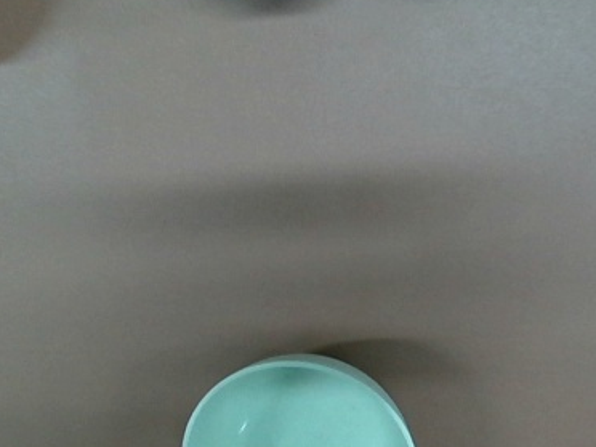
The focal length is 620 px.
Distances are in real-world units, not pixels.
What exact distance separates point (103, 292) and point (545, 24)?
299 millimetres

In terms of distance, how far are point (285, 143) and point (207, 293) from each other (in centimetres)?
10.4

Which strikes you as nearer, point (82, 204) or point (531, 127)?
point (531, 127)

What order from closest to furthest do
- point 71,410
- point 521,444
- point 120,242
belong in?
point 521,444 → point 120,242 → point 71,410

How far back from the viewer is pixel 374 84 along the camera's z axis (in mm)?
342

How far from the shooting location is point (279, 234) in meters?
0.369

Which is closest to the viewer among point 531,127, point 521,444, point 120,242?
point 531,127

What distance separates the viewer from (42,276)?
407 mm

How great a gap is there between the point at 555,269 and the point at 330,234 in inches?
5.11

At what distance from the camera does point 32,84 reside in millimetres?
386

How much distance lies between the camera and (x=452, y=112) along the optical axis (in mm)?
335

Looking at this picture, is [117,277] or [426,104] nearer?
[426,104]

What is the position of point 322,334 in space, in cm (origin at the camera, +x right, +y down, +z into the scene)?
(1.5, 6.7, 37.4)

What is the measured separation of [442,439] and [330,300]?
0.369 feet

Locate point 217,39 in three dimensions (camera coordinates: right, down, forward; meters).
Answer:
(-0.043, -0.099, 0.357)

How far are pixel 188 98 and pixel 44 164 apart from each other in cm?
9.9

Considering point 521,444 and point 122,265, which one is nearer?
point 521,444

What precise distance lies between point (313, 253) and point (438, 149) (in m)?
0.093

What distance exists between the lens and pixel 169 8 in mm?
361

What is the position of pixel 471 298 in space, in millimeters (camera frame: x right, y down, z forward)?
(101, 43, 349)

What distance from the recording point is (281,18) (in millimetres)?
348

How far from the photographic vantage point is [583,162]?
1.059 feet

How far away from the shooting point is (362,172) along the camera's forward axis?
0.351 m
